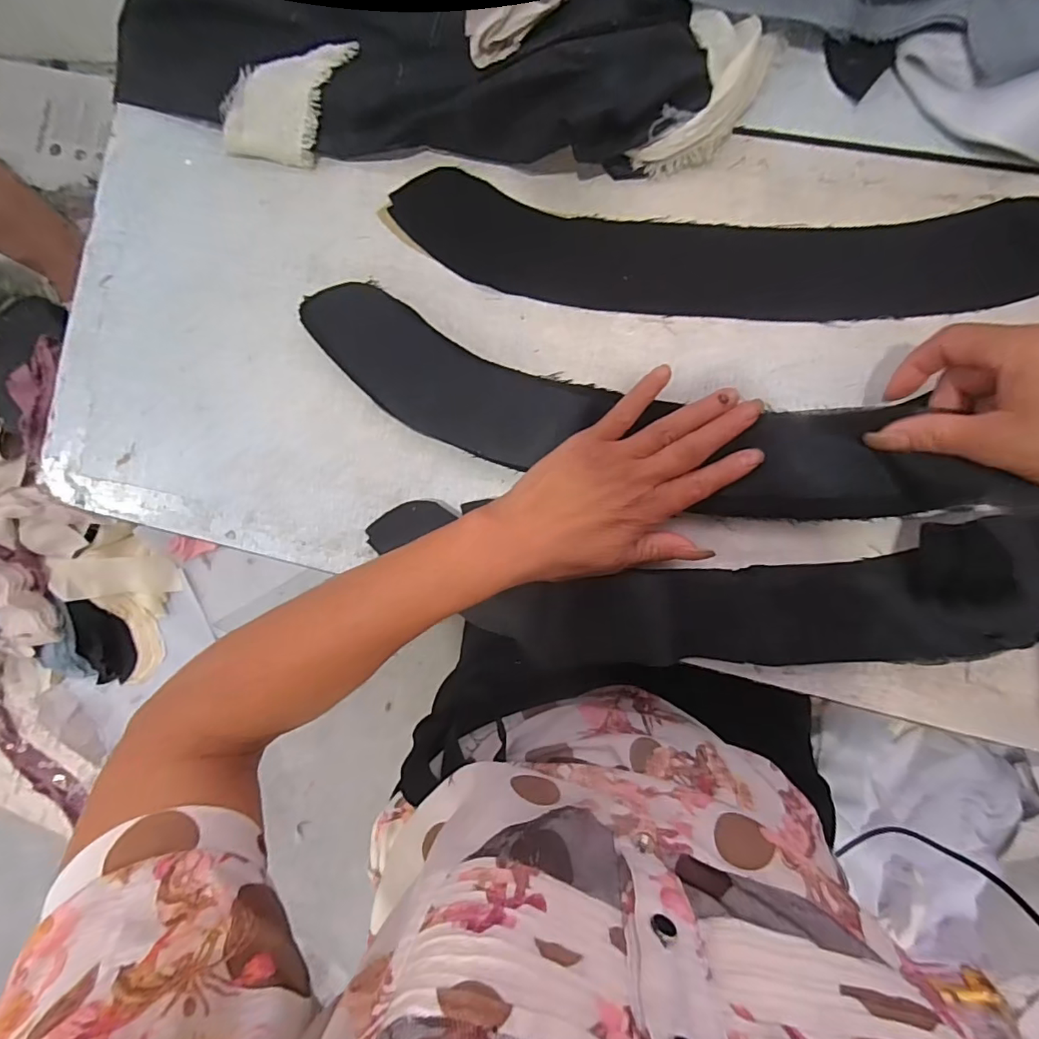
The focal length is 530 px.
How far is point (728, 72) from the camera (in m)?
0.315
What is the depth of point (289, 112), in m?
0.341
